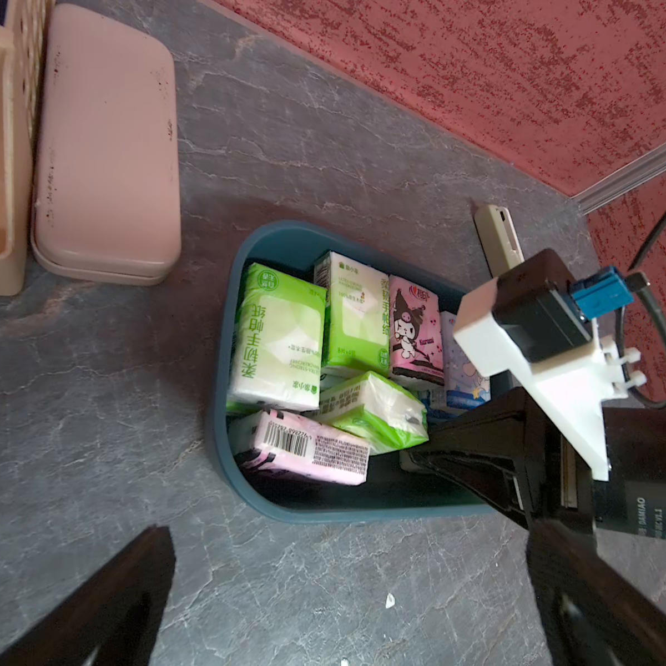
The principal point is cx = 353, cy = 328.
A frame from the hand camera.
where is the green packet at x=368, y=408 relative to the camera? answer as x, y, z in inches, using x right, y down, z forward.
(0.4, 1.6, 8.3)
